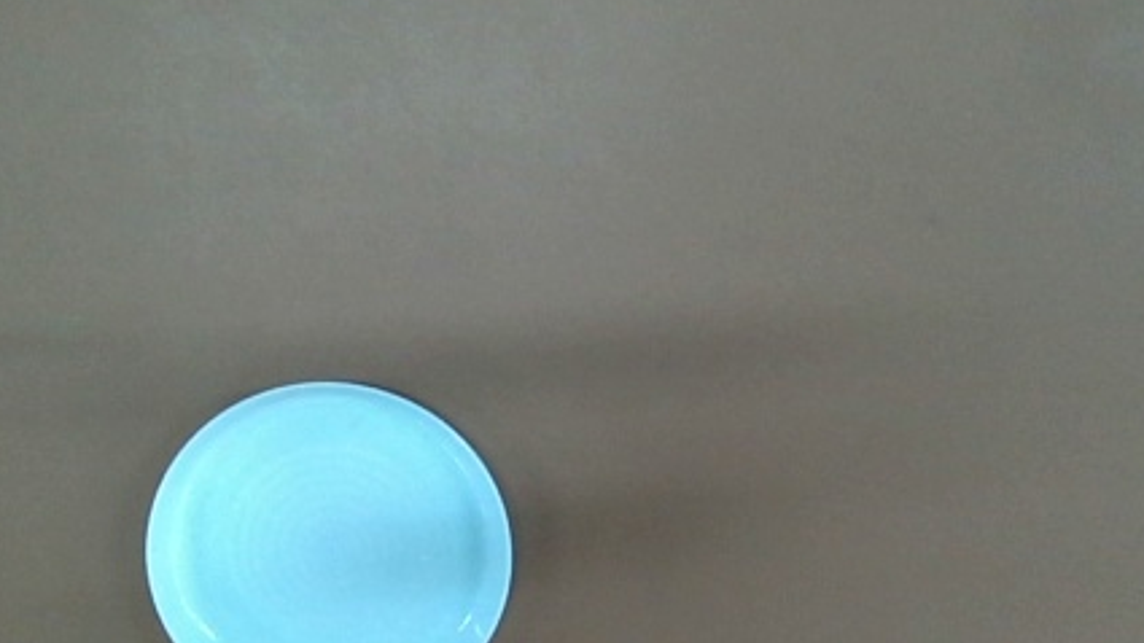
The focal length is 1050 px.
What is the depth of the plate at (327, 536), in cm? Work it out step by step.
Actual size ≈ 18.7 cm
Edges: (146, 554), (510, 554)
Apparent size = 510 - 146 = 364 px
Depth = focal length * actual size / apparent size = 1050 * 18.7 / 364 = 53.9 cm
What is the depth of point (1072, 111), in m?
0.52
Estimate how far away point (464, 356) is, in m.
0.53
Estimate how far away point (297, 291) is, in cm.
52.0
